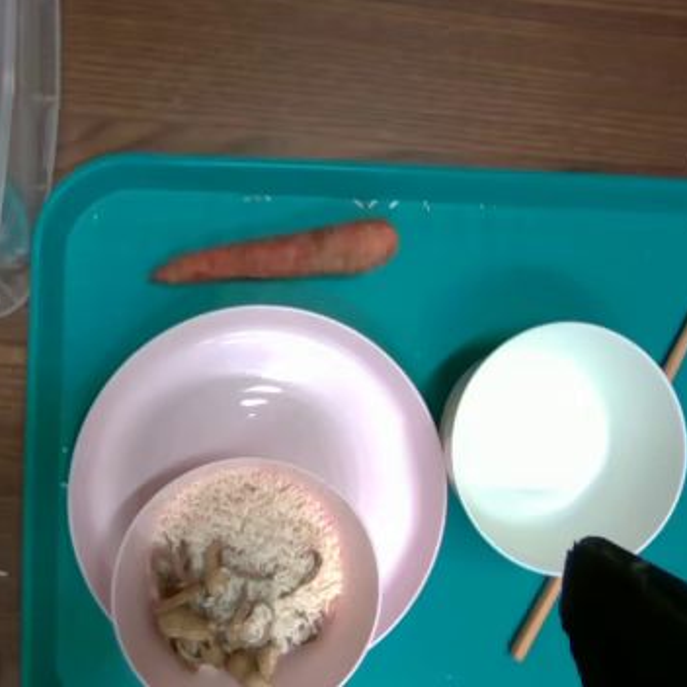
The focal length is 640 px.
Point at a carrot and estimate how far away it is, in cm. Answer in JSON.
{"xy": [346, 248], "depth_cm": 31.2}
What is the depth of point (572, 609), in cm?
9.3
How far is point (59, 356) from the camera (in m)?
0.318
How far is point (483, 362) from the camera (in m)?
0.300
